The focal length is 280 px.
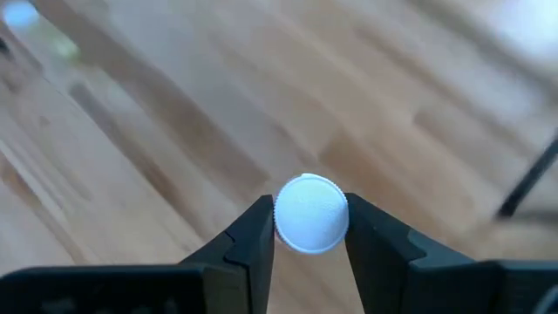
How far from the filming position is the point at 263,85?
0.295m

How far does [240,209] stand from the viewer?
26.8cm

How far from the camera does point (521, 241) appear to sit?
25.6 cm

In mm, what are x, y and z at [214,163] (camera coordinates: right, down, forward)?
(-70, 4, 278)

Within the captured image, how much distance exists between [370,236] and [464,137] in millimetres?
257

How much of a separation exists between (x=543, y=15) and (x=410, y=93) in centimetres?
17.7

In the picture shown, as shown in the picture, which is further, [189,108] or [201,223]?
[189,108]

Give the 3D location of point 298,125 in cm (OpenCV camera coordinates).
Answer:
(1.4, -3.4, 28.5)

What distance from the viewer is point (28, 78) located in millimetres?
309

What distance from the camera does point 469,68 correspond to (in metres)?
0.293

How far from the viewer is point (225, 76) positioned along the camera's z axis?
30.0 cm

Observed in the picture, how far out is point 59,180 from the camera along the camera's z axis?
281 millimetres

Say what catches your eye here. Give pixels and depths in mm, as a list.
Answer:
- white cap (311, 214): 96 mm

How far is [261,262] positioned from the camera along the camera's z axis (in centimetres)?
7.4

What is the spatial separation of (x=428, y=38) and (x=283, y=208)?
297 mm

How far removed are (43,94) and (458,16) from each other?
1.515 ft

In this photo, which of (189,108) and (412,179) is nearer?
(412,179)

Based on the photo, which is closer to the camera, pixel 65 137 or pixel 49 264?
pixel 49 264
